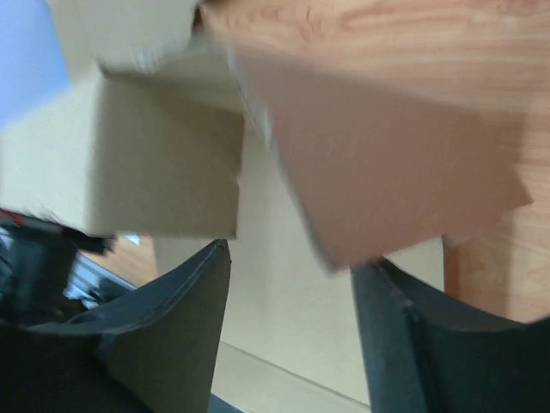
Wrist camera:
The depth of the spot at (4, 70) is 25.5 inches.
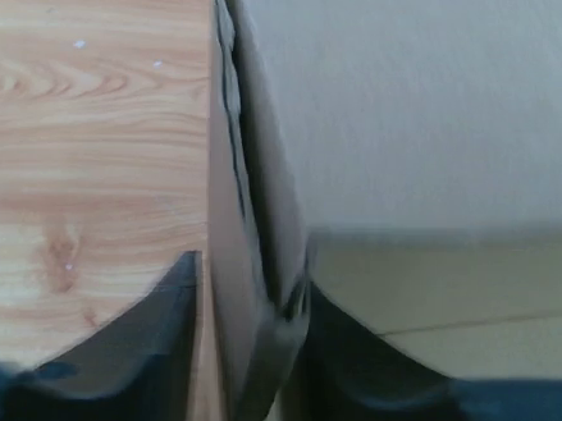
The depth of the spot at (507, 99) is 4.8 inches.
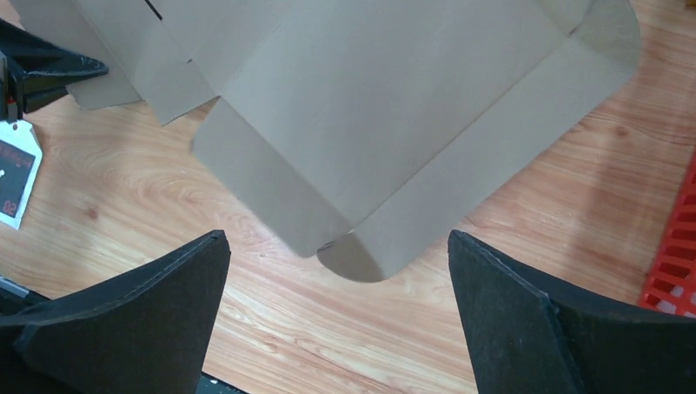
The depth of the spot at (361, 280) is 14.1 inches.
